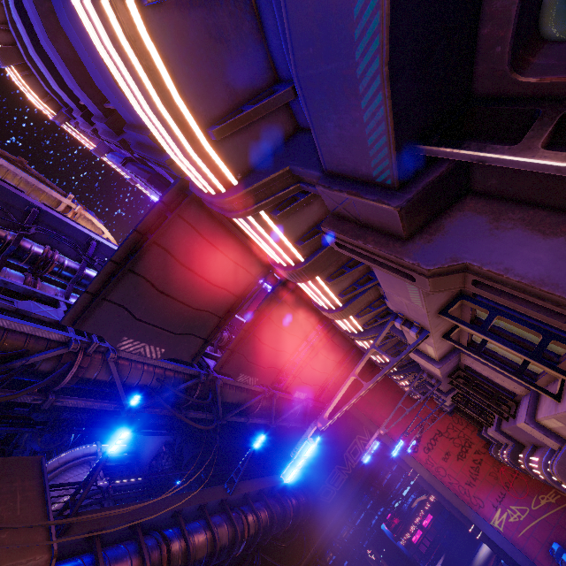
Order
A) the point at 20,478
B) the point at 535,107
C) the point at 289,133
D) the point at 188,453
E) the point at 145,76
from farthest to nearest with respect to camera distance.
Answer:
the point at 188,453, the point at 20,478, the point at 289,133, the point at 145,76, the point at 535,107

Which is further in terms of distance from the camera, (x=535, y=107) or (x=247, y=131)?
(x=247, y=131)

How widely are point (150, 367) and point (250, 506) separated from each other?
34.6 feet

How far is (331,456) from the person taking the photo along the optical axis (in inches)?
845

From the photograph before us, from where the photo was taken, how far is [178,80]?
222cm

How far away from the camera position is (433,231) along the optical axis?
204 centimetres

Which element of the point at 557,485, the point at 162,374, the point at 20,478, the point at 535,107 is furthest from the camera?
the point at 162,374

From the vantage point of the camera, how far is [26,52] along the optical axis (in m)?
9.36

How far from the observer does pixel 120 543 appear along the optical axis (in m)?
9.73

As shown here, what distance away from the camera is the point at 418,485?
46.7m

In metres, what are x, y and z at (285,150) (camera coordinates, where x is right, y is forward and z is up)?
(0.02, 2.80, 1.31)

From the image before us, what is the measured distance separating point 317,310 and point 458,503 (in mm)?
14101

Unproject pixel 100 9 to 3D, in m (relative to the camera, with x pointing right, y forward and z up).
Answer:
(-1.23, 1.91, 1.84)

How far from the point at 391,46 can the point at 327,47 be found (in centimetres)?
37

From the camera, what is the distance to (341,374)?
18.2 m

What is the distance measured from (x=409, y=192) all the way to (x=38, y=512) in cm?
1046

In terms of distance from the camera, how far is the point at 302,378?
14797mm

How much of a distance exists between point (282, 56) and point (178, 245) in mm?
5522

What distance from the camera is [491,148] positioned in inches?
57.3

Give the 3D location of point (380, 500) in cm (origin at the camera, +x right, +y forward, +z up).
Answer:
(786, 2275, -1752)

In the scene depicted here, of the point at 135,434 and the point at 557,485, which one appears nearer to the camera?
the point at 557,485

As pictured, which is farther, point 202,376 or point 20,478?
point 202,376

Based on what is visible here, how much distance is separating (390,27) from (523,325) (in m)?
3.59
